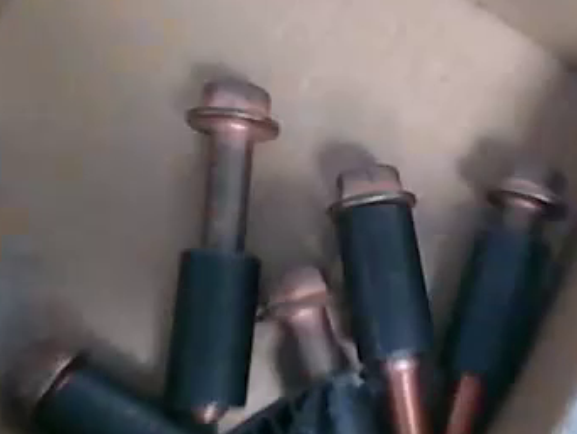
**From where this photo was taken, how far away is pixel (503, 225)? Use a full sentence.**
Measured from the camera, pixel (503, 225) is 175 millimetres away.

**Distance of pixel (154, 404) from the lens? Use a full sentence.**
In camera coordinates, pixel (154, 404) has a depth of 172 millimetres.

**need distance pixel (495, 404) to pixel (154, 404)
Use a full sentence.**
Between pixel (495, 404) and pixel (154, 404), the distance is 76 millimetres.

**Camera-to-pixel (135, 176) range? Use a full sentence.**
Measured from the camera, pixel (135, 176) is 190 millimetres away.

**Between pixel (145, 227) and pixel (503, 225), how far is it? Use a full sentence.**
A straight line from pixel (503, 225) to pixel (145, 227) would be 85 millimetres long.

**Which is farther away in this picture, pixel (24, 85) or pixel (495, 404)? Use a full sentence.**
Checking pixel (24, 85) against pixel (495, 404), the farther from the camera turns out to be pixel (24, 85).

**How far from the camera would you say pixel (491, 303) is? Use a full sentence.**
Looking through the camera, pixel (491, 303) is about 168 millimetres away.

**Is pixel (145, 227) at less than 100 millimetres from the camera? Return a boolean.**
false

